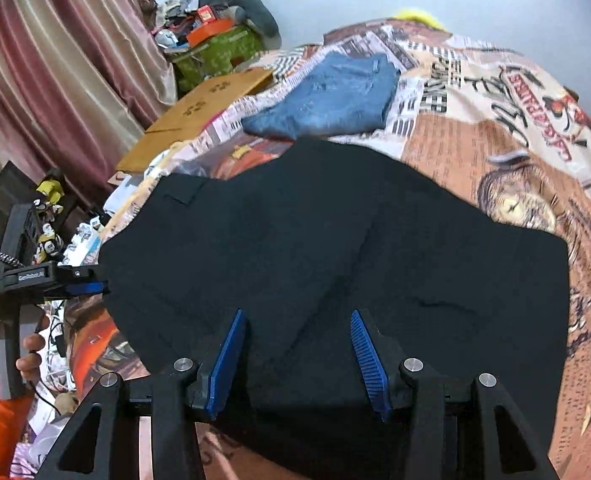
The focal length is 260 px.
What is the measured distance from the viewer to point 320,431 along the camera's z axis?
9.0 centimetres

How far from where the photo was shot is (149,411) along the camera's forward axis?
0.192 ft

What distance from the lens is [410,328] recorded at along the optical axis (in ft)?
0.394

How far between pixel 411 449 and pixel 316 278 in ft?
0.350

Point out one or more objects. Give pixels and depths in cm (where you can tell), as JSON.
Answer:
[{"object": "curtain", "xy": [51, 69]}, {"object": "pants", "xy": [346, 233], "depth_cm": 16.0}]

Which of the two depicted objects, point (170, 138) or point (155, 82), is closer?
point (170, 138)

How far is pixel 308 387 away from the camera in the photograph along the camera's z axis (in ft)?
0.347

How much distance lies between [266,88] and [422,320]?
2.709 feet

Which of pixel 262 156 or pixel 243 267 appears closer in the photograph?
pixel 243 267

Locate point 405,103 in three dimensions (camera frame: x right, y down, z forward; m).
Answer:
(0.172, -0.216, 0.341)

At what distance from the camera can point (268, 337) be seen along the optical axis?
0.411 feet

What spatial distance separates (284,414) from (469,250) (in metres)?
0.146

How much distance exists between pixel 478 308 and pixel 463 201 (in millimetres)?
90

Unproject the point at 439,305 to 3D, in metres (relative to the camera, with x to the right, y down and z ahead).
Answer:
(0.079, 0.035, 0.123)

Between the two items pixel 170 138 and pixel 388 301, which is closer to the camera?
pixel 388 301

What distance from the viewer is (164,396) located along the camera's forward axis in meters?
0.058

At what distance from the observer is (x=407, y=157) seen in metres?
0.247

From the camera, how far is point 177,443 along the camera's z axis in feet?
0.142
